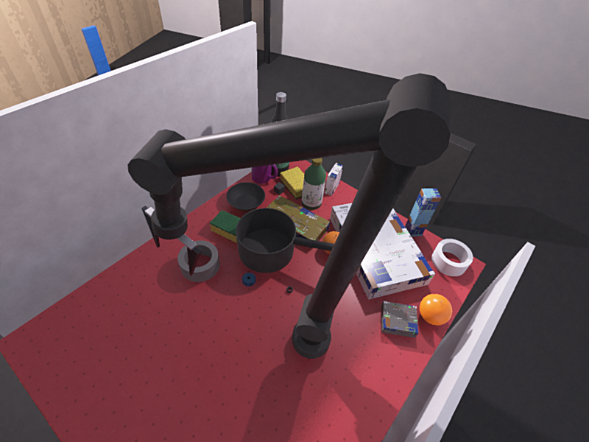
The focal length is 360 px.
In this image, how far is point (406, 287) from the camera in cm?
100.8

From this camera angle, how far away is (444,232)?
242.9cm

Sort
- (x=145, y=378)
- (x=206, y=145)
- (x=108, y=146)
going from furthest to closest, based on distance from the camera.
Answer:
(x=108, y=146)
(x=145, y=378)
(x=206, y=145)

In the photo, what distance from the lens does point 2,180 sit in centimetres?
83.3

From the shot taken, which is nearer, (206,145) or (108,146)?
(206,145)

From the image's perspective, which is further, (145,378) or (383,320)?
(383,320)

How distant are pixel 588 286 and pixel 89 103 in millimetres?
2747

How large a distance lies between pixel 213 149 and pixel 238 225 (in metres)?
0.534

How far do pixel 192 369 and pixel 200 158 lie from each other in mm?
557

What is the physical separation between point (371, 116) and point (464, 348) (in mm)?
703

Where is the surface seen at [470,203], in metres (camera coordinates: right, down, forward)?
(1.289, -0.126, 2.631)

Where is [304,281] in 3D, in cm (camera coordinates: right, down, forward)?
(2.8, 17.2, 101.9)

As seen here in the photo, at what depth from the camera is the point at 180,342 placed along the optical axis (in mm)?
884

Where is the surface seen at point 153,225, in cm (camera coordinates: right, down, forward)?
(-26.3, 0.8, 67.2)

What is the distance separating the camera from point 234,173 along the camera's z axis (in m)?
1.515

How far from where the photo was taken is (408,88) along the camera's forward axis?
39.6cm

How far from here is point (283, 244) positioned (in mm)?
1097

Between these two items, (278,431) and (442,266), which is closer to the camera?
(278,431)

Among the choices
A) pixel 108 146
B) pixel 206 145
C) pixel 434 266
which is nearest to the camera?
pixel 206 145

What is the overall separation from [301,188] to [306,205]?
0.066 meters

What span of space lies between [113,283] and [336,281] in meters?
0.665

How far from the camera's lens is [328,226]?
1.139 m

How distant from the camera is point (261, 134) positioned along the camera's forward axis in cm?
47.1
